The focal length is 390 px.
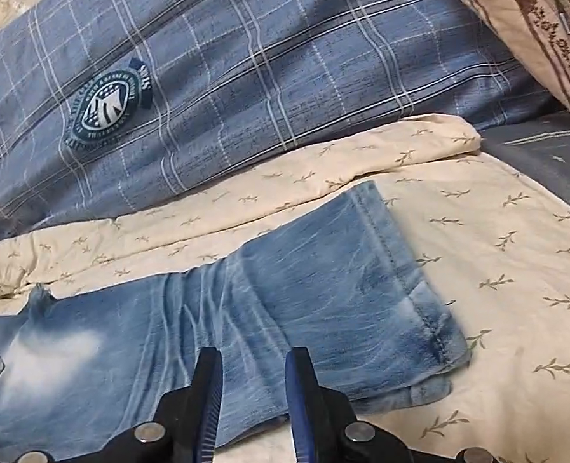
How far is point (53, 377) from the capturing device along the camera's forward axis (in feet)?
0.925

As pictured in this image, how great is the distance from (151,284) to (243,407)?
17.1cm

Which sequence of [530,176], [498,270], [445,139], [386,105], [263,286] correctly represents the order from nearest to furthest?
1. [498,270]
2. [263,286]
3. [530,176]
4. [445,139]
5. [386,105]

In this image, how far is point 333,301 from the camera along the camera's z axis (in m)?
0.245

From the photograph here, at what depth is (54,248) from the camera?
1.750ft

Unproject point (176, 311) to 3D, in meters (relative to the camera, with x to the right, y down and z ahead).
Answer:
(-0.084, 0.062, 0.292)

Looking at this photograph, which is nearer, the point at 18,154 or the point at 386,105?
the point at 386,105

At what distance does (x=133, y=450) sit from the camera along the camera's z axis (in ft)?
0.213

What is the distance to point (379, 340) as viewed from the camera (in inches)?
8.20

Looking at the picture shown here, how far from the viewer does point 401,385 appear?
0.178 meters

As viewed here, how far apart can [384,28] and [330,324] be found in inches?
16.32

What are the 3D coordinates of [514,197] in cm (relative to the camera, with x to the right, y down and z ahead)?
(19.7, -3.1, 29.2)

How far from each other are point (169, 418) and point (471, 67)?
1.769 ft

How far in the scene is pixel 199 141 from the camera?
498mm

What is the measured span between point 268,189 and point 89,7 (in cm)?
43.0

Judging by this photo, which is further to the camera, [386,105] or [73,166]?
[73,166]

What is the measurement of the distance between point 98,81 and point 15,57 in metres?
0.190

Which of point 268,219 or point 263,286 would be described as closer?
point 263,286

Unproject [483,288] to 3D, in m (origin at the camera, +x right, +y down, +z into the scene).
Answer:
(0.130, 0.035, 0.229)

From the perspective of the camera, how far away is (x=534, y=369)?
17.3cm

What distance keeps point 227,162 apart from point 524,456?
441 millimetres

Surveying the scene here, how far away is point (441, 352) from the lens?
0.587 ft

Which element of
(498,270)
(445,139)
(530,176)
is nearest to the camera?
(498,270)
